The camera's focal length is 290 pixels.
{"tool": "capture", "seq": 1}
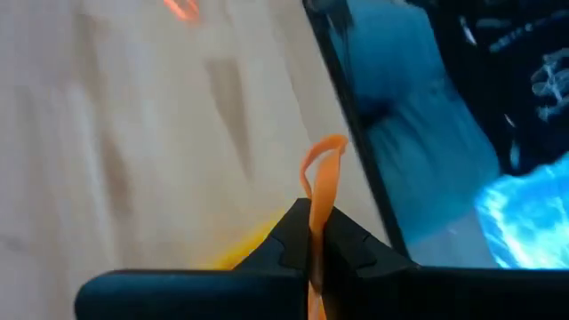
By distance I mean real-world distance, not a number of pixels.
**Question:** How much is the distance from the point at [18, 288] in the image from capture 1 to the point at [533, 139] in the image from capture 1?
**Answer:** About 654 millimeters.

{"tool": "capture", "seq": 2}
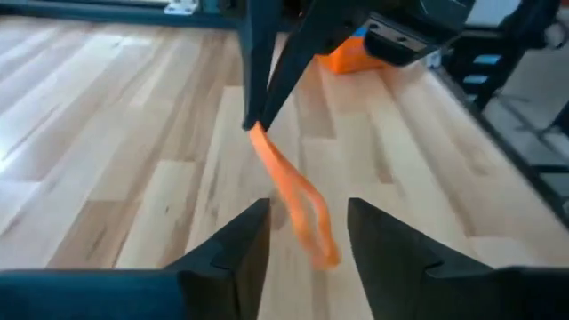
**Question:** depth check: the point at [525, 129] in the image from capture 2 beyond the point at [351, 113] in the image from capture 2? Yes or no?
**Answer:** Yes.

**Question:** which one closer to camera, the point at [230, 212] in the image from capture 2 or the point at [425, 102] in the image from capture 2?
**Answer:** The point at [230, 212] in the image from capture 2.

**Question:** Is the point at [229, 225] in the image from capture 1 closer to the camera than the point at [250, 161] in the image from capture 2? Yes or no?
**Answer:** Yes.

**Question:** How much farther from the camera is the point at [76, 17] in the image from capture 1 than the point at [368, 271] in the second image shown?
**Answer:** 134 millimeters.

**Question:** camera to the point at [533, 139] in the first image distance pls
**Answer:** About 473 millimeters.

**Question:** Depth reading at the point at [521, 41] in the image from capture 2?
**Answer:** About 551 millimeters.

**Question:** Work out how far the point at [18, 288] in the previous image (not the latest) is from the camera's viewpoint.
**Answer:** About 165 millimeters.

